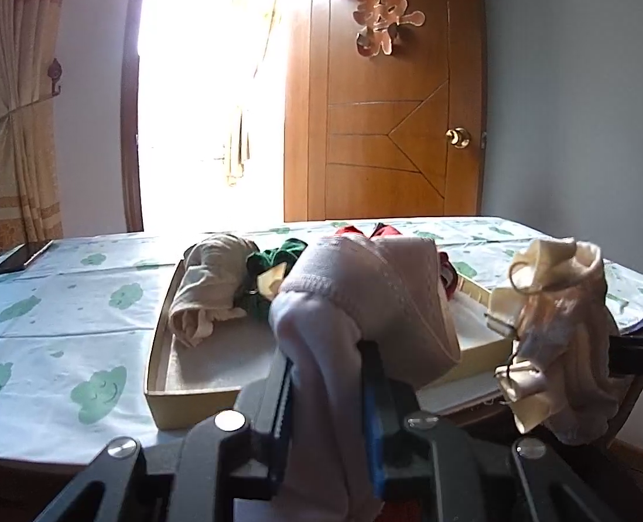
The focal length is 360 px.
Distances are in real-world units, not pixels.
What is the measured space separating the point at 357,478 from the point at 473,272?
0.476 m

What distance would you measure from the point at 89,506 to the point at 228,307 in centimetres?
27.2

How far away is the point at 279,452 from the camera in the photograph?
73mm

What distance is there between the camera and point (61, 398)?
8.67 inches

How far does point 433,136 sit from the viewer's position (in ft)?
3.590

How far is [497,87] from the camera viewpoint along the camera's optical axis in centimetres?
91.1

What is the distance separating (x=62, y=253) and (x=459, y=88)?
3.729ft

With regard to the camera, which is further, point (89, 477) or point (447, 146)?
point (447, 146)

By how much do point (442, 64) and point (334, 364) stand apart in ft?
3.847

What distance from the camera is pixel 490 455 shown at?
0.067 metres

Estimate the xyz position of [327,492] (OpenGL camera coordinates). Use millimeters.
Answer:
(1, -68, -91)

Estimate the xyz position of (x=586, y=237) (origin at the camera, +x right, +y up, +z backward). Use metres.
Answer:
(0.781, 0.069, -0.851)

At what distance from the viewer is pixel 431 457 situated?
0.064m

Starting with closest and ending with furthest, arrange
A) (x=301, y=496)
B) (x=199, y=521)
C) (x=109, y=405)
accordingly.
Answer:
(x=199, y=521) → (x=301, y=496) → (x=109, y=405)

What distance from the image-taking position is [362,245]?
0.111 m

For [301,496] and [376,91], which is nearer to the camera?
[301,496]

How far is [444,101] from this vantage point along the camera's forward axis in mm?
1025
